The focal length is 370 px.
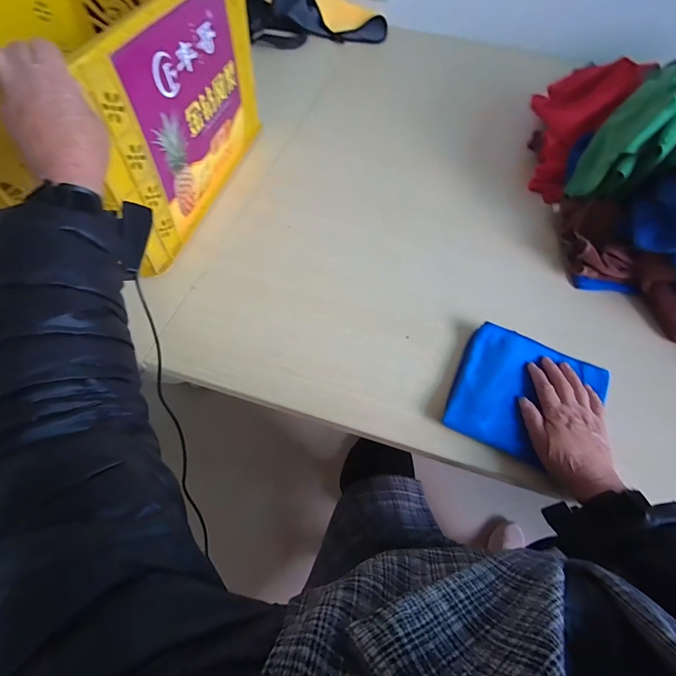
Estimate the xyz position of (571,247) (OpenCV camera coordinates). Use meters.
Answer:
(0.397, -0.154, 0.624)

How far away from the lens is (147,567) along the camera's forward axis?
173mm

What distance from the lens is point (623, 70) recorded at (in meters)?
0.70

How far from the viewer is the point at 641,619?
0.23m

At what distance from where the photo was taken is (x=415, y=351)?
1.748 feet

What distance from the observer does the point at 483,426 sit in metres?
0.46

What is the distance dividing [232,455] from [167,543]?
0.96 m

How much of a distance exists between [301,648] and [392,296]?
1.559 ft

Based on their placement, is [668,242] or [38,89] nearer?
[38,89]

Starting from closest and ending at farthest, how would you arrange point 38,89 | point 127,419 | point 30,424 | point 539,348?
point 30,424
point 127,419
point 38,89
point 539,348

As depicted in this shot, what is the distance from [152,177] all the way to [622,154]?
2.305 ft

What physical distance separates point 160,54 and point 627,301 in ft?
2.50

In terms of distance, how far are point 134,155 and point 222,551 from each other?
0.97m

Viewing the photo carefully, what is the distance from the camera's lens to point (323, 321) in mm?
559

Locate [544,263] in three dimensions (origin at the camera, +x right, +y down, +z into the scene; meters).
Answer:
(0.360, -0.129, 0.640)

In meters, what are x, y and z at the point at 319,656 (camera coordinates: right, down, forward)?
(-0.008, 0.140, 0.161)

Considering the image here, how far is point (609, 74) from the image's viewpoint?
72.5 centimetres

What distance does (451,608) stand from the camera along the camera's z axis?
7.79 inches

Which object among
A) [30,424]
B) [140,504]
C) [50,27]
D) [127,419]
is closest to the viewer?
[140,504]

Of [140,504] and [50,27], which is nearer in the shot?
[140,504]

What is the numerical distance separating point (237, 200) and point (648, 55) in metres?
1.26

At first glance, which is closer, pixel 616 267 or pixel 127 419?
pixel 127 419

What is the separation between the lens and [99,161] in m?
0.34
